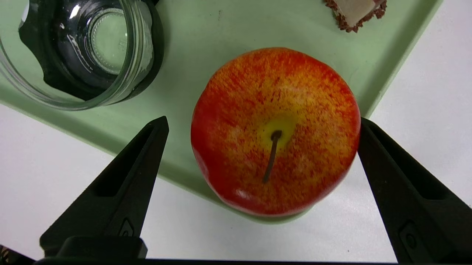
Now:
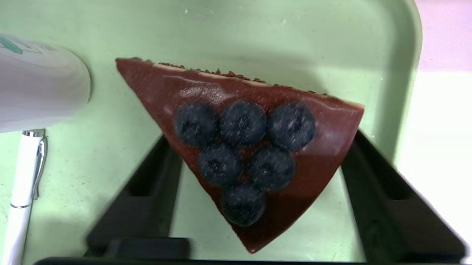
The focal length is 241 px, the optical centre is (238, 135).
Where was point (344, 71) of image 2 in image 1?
out of view
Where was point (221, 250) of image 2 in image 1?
[256, 31]
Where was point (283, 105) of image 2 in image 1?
out of view
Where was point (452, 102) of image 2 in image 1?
out of view
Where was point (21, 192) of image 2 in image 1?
out of view
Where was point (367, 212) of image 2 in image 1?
on the gripper
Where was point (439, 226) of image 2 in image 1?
on the gripper
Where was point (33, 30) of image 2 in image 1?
out of view
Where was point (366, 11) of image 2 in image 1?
out of view
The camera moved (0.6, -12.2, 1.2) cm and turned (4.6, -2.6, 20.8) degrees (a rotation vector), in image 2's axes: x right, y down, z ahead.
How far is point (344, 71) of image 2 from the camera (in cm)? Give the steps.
Same point in image 1: out of view, so can't triangulate
Depth by eye ≈ 12.0 cm
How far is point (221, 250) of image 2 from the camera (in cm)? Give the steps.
Same point in image 1: (256, 31)
Lens distortion: small
Corrected for the turn = (256, 31) rotated by (-4.6, 2.6, -20.8) degrees = (232, 51)
Disparity in y = 51 − 250 = -199 px
Pixels from centre = 51 − 135 = -84 px
Depth = (focal length × move down − pixels from centre × move ahead) ÷ disparity = (241 × (-12.2) − (-84) × 1.2) ÷ (-199) = (-2940.2 − (-100.8)) ÷ (-199) = -2839.4 ÷ (-199) = 14.3 cm
